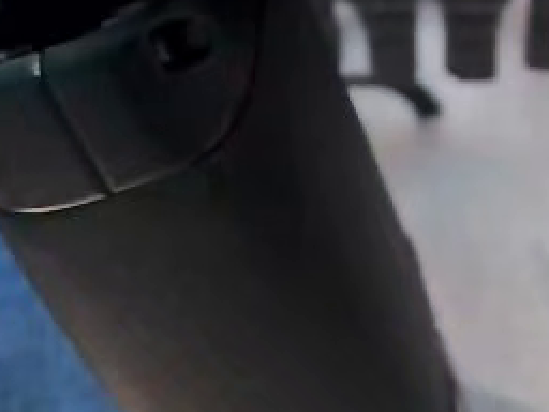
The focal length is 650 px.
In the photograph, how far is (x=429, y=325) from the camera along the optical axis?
3.88 inches

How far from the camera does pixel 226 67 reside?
0.07 metres

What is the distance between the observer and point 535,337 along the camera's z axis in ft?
2.07

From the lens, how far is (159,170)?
0.212ft

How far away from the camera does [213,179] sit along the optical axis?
0.216 feet

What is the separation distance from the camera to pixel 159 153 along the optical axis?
6.4cm

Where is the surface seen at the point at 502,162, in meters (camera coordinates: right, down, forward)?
(0.230, -0.044, 0.625)

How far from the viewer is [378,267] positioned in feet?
0.28

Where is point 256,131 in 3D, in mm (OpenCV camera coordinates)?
(-2, -8, 67)

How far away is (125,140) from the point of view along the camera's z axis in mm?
64

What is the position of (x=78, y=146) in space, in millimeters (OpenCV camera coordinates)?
(-18, -6, 64)

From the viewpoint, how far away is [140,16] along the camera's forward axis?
0.208 feet
